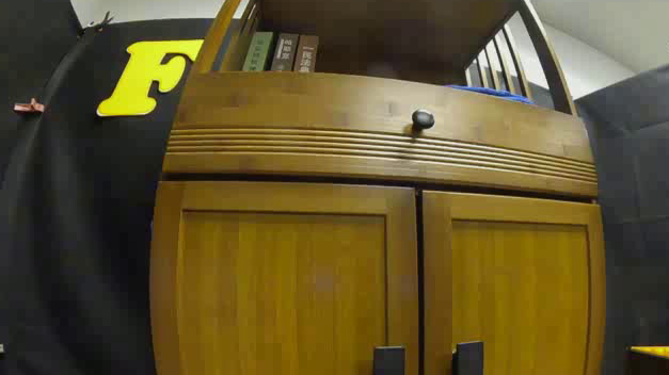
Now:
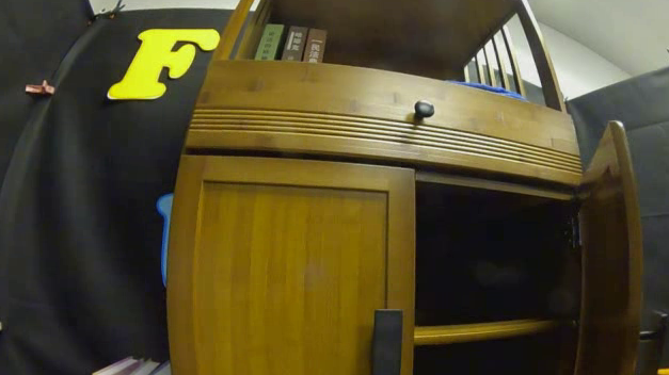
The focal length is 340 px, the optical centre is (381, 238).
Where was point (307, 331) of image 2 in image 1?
[302, 368]
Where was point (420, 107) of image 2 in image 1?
[419, 117]
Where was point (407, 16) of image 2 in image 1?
[402, 18]
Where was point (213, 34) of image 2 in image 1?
[201, 45]
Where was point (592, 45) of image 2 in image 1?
[595, 42]
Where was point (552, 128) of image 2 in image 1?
[561, 133]
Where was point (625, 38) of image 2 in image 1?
[629, 34]
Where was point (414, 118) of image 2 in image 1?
[412, 130]
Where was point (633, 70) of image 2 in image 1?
[638, 67]
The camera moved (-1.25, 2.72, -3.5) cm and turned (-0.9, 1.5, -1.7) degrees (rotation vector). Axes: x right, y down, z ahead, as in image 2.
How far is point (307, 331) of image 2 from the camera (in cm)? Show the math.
In image 1: (302, 368)
Lens distortion: too large to triangulate
Depth by eye ≈ 35.7 cm
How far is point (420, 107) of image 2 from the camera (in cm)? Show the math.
In image 1: (419, 117)
Lens distortion: too large to triangulate
Depth by eye ≈ 39.9 cm
